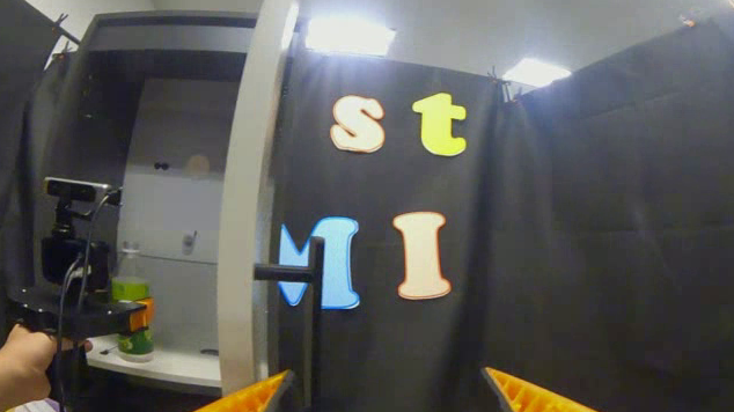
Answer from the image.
distance from camera to the point at (665, 159), in mm? A rough figure will do. Somewhere near 629 mm.
distance from camera to the point at (550, 122), in mm? A rough figure will do. Somewhere near 989 mm.
distance from camera to the point at (365, 162), in mm? A rough figure will do. Somewhere near 1103 mm.
distance from camera to the point at (405, 161), in mm? A rough figure will do. Somewhere near 1122 mm.
distance from camera to the point at (471, 343), in mm? A rough figure will do. Somewhere near 988 mm.
distance from camera to the point at (519, 236), in mm? A rough figure will do. Somewhere near 1008 mm.
What is the Euclidean distance between the point at (405, 161) and the point at (567, 250), in mm? A rough figure will do. About 563 mm, straight-line.
